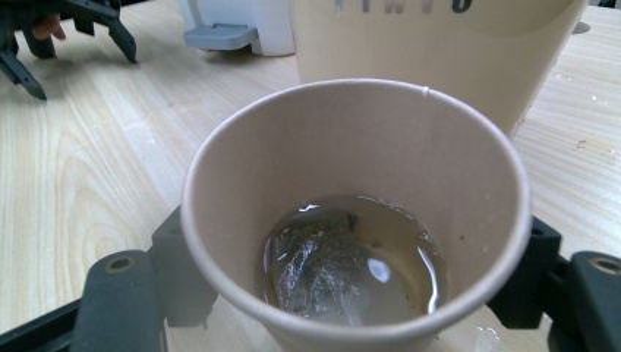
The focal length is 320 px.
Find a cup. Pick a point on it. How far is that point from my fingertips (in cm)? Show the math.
Where the fingertips would meet: at (335, 194), depth ≈ 11.2 cm
Cup: at (473, 47), depth ≈ 12.2 cm
Ahead = object depth - fingertip depth = 12.2 - 11.2 = 1.0 cm
Right of the fingertips ≈ 5.4 cm
Down from the fingertips ≈ -5.6 cm
Straight-line distance = √(ahead² + right² + down²) = √(1.0² + 5.4² + (-5.6)²) = 7.8 cm
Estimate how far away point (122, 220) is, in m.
0.174
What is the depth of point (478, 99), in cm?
13.9
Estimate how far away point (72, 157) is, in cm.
22.2
